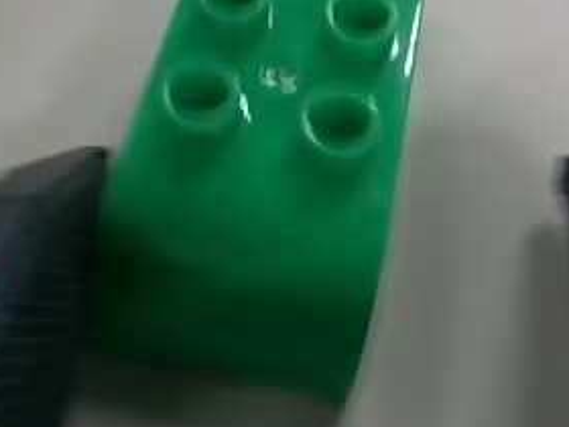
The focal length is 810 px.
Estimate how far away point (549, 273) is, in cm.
9.9
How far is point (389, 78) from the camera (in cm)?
9.5
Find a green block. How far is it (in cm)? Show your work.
Position in the image: (271, 147)
Endpoints: (128, 132), (396, 192)
Size in the image = √((396 − 128)² + (192 − 132)²) = 275 px
Actual size ≈ 3.0 cm
Depth = focal length × actual size / size in the image = 810 × 3.0 / 275 = 8.8 cm
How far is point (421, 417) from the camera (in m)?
0.091
